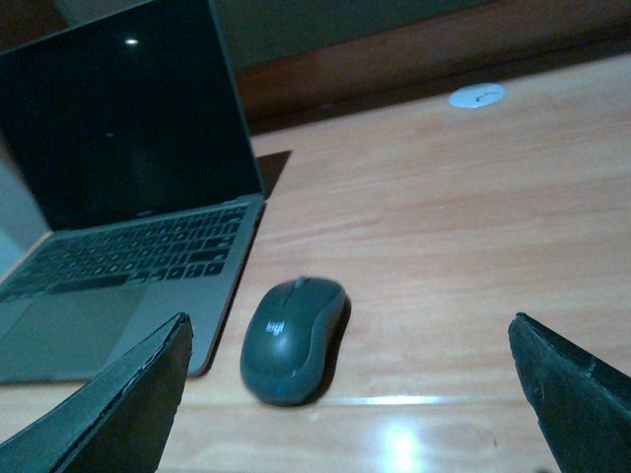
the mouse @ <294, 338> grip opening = 5.1 cm
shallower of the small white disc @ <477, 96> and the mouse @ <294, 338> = the mouse
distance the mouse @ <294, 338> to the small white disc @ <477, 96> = 40.0 cm
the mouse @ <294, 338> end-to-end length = 8.4 cm
